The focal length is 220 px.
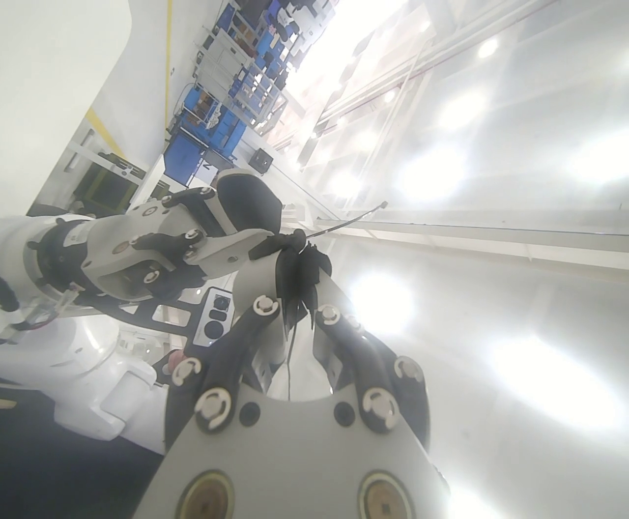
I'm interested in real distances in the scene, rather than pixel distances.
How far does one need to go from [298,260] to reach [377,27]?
777.7 cm

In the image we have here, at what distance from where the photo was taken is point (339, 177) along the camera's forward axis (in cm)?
596.7

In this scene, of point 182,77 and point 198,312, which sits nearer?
point 198,312

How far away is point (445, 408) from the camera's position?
10.005ft

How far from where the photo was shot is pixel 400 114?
4878 mm

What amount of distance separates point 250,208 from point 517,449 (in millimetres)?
3964

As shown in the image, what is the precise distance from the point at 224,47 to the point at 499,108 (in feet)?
15.626

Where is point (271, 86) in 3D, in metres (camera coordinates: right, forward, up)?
(-0.632, 4.531, 3.537)

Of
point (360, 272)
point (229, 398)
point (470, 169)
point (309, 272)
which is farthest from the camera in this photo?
point (360, 272)

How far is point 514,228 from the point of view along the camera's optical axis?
117.42 inches

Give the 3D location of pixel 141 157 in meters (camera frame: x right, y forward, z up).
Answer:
(-2.740, 3.734, 1.710)

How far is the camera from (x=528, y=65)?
340.2cm

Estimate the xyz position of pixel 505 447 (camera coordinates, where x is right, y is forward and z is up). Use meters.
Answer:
(2.320, 2.498, -2.162)

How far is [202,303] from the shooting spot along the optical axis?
0.232 metres

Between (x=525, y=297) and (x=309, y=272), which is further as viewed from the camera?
(x=525, y=297)

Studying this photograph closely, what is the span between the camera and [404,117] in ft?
15.658

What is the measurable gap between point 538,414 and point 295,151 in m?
6.484

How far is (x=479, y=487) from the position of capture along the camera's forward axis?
100.31 inches

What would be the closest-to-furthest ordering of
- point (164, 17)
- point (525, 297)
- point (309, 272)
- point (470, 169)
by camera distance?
point (309, 272)
point (164, 17)
point (525, 297)
point (470, 169)

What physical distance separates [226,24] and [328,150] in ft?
10.425

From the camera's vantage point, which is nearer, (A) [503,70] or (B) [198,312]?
(B) [198,312]

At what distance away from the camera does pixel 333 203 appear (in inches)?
232.71

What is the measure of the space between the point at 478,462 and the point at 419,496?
13.454ft
